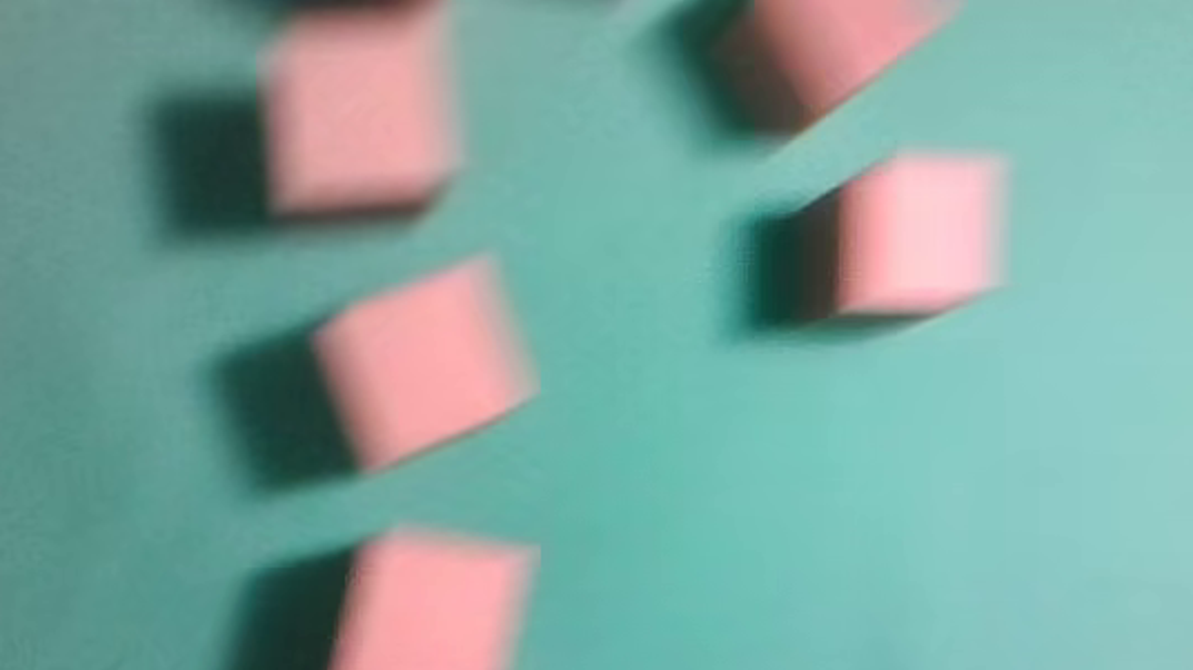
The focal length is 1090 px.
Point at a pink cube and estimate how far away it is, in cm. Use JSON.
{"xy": [424, 359], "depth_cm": 24.8}
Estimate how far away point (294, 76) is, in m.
0.242
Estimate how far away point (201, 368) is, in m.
0.259
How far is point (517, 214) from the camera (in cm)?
28.9
